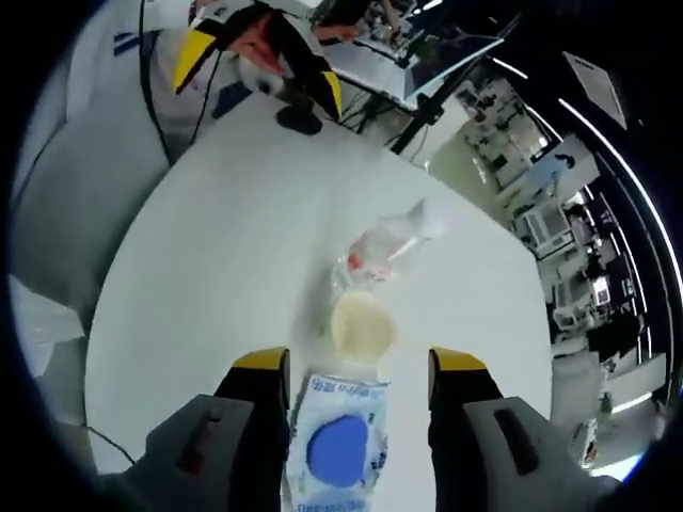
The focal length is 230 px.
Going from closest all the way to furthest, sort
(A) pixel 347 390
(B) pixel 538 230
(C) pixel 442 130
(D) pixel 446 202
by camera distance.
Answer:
1. (A) pixel 347 390
2. (D) pixel 446 202
3. (C) pixel 442 130
4. (B) pixel 538 230

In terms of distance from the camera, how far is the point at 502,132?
345.6cm

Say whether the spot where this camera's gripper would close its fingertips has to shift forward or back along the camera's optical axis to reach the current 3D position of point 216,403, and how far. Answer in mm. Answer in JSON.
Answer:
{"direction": "back", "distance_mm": 77}

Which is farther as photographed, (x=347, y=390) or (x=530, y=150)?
(x=530, y=150)

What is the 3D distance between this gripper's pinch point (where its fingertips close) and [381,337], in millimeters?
87

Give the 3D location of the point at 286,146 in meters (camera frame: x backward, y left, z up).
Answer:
(-0.381, 0.128, 0.193)

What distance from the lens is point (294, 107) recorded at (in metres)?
0.409

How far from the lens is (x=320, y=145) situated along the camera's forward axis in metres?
0.423

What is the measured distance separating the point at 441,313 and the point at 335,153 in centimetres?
37.1

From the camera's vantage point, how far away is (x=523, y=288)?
0.590 meters

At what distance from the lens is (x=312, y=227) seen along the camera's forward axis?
328 millimetres

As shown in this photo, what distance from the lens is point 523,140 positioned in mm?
3124

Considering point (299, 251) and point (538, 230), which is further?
point (538, 230)

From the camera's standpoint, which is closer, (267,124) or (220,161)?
(220,161)

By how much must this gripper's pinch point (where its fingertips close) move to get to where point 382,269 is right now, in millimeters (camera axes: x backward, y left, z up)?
(-85, -15, 36)

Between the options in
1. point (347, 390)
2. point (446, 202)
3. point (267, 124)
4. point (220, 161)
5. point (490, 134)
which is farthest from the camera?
point (490, 134)

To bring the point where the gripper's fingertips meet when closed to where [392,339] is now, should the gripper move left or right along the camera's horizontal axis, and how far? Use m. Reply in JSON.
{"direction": "right", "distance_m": 0.026}

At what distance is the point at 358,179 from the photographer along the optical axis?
0.424 metres

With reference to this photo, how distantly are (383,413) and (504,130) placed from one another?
514.9 cm

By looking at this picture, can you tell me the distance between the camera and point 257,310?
0.791 ft

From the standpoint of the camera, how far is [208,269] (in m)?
0.232

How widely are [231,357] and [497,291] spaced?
0.588m

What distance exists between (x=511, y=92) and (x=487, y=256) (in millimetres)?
5158

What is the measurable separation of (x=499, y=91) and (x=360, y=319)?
17.956ft

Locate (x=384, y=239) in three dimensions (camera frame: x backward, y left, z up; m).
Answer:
(-0.203, -0.027, 0.009)

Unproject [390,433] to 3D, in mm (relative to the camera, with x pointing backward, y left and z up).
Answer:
(-230, -49, -254)

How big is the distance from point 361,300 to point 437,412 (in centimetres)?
15.5
